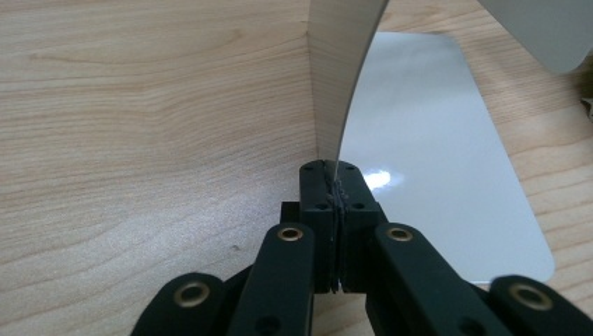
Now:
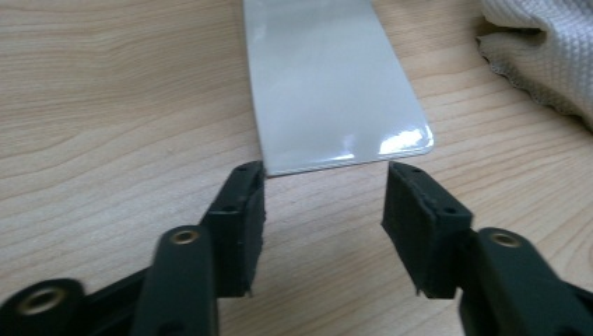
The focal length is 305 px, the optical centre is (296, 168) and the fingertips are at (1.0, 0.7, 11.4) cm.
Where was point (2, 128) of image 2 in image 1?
[34, 212]
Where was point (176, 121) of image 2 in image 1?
[240, 206]
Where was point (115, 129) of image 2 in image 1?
[169, 215]
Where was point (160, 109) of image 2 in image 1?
[219, 190]
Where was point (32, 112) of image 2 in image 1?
[71, 191]
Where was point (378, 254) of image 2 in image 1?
out of view
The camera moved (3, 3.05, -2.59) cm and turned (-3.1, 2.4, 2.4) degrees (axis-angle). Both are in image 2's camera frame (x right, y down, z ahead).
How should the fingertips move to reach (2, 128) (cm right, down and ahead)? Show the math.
Match in image 1: (34, 212)
Lens distortion: small
Corrected for the turn = (34, 212) rotated by (3.1, -2.4, -2.4) degrees = (15, 208)
Disparity in y = 208 - 128 = 80 px
Pixels from centre = 208 - 168 = 40 px
Depth = (focal length · move down - pixels from centre · move ahead) / disparity = (305 · 3.05 - 40 · (-2.59)) / 80 = (930.25 - (-103.6)) / 80 = 1033.85 / 80 = 12.9 cm
Right of the camera ≈ -12.6 cm
Down from the camera ≈ -1.7 cm
From the fingertips = (right, down, depth) - fingertips = (-12.6, -1.7, 12.9) - (1.0, 0.7, 11.4) = (-13.6, -2.4, 1.5) cm
Between the fingers? no
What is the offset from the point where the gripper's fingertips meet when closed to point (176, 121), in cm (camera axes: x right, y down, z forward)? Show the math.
Match in image 1: (240, 206)
Lens distortion: small
Corrected for the turn = (240, 206) rotated by (3.1, -2.4, -2.4) degrees = (228, 192)
Disparity in y = 192 - 121 = 71 px
Pixels from centre = 192 - 168 = 24 px
Depth = (focal length · move down - pixels from centre · move ahead) / disparity = (305 · 3.05 - 24 · (-2.59)) / 71 = (930.25 - (-62.16)) / 71 = 992.41 / 71 = 14.0 cm
Right of the camera = (x - centre x) · depth / focal length = (176 - 296) · 14.0 / 305 = -5.5 cm
Down from the camera = (y - centre y) · depth / focal length = (121 - 168) · 14.0 / 305 = -2.2 cm
From the fingertips = (right, down, depth) - fingertips = (-5.5, -2.2, 14.0) - (1.0, 0.7, 11.4) = (-6.5, -2.9, 2.6) cm
Between the fingers? no
